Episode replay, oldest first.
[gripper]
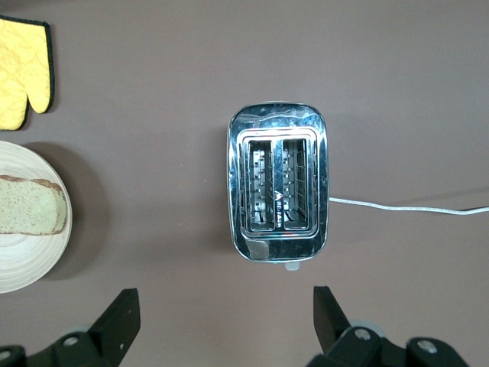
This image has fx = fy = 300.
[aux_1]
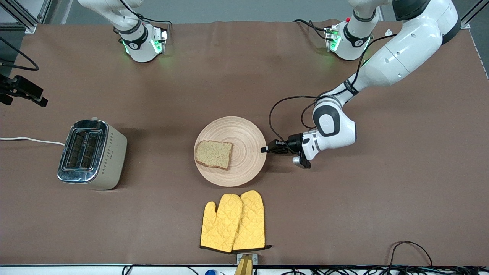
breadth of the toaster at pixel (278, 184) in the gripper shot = 6.1 inches.
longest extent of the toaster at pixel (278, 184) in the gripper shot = 9.7 inches.
